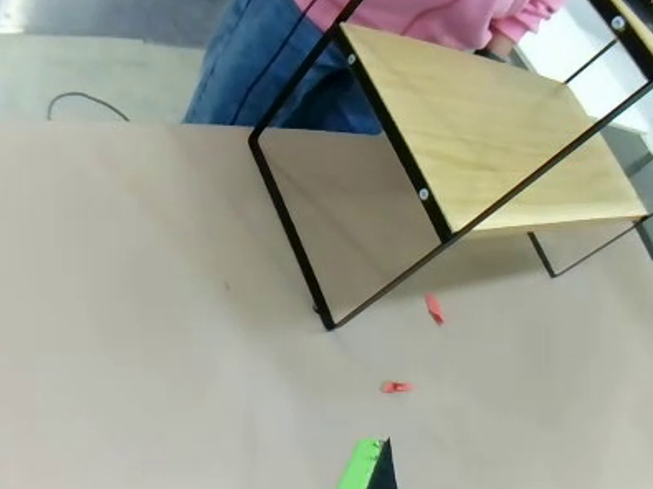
<question>Let me know whether pixel x=314, y=456 is farther from the camera than 30 cm.</question>
<answer>yes</answer>
<question>Estimate depth: pixel x=543, y=367. I need it in centimetres.</question>
<answer>~63.1 cm</answer>
<question>how far behind pixel x=162, y=324, depth-wise, is pixel x=572, y=370 (centimetres)?</question>
<answer>~20.4 cm</answer>
